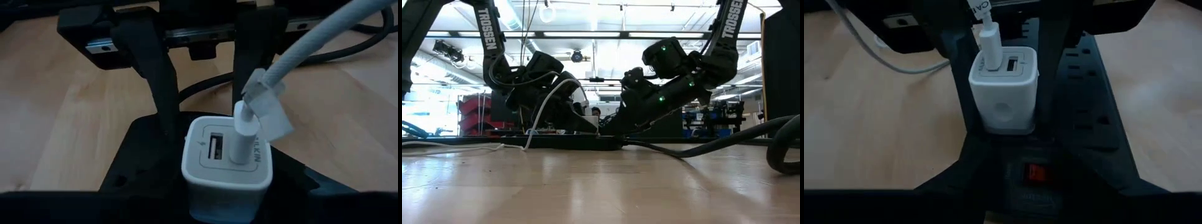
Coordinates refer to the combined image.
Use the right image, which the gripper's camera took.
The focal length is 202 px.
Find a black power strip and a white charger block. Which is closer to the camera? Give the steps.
Black power strip: pixel (1086, 93), depth ~ 12.9 cm
White charger block: pixel (1003, 88), depth ~ 8.6 cm
Depths: 8.6 < 12.9
Closer: white charger block
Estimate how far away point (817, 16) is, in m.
0.284
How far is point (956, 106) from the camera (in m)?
0.156
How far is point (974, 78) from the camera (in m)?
0.088
